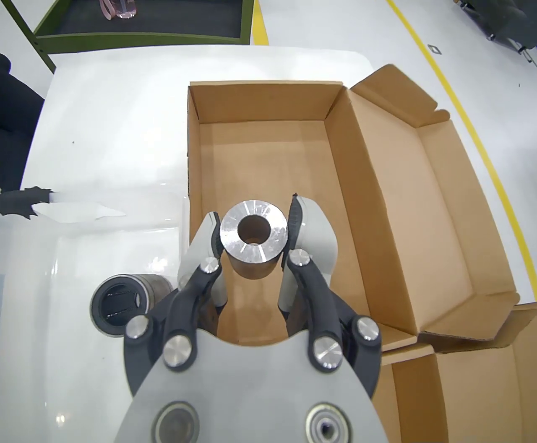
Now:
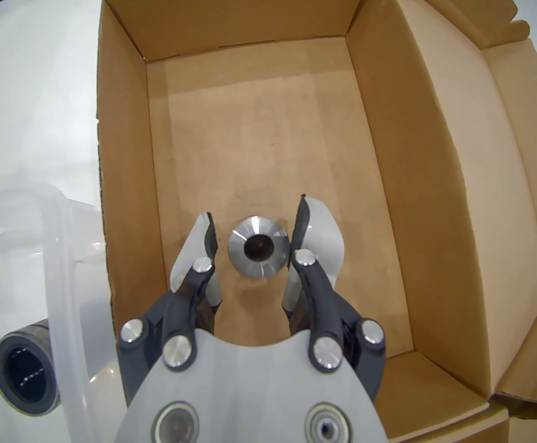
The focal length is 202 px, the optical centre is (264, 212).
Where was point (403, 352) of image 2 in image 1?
hidden
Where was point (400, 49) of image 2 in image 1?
[353, 134]
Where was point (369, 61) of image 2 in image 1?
[337, 137]
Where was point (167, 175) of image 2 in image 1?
[209, 194]
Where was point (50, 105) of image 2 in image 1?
[125, 139]
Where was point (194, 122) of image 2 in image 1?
[229, 163]
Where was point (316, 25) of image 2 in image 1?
[307, 113]
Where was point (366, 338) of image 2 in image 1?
on the gripper
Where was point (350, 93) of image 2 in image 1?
[326, 154]
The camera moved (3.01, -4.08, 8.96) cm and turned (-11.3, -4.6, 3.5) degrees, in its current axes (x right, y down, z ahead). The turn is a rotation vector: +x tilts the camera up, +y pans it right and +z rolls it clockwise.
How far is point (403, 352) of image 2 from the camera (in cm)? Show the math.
Match in image 1: hidden, so can't triangulate
Depth by eye ≈ 16.1 cm
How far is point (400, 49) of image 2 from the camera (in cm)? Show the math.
Match in image 1: (353, 134)
Lens distortion: too large to triangulate
Depth by eye ≈ 13.5 cm
